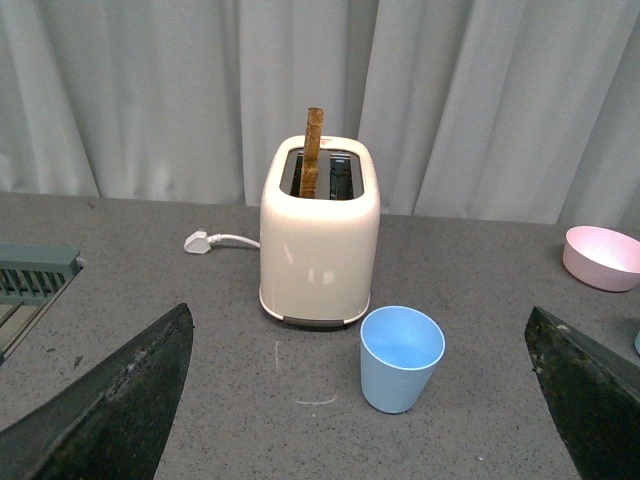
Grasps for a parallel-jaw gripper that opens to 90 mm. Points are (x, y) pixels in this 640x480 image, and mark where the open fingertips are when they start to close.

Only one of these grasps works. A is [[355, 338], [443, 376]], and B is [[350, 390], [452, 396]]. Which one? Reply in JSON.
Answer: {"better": "A", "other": "slips"}

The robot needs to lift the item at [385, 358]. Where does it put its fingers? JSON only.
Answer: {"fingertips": [[352, 342], [445, 368]]}

